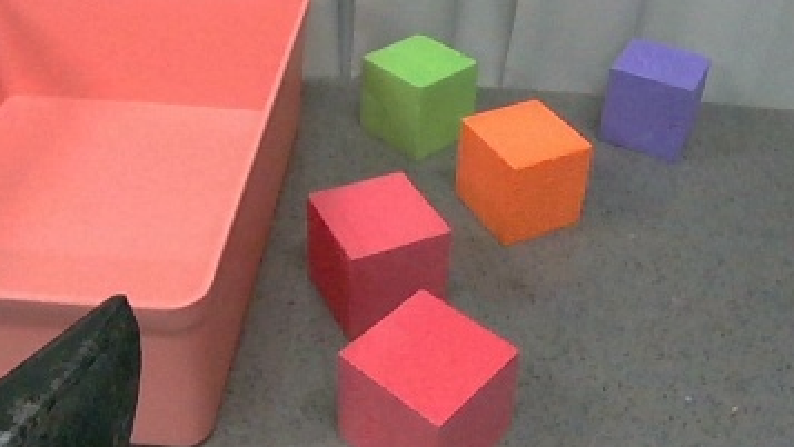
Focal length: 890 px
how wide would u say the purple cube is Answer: 6.4 centimeters
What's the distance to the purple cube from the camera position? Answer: The camera is 63.0 centimeters from the purple cube.
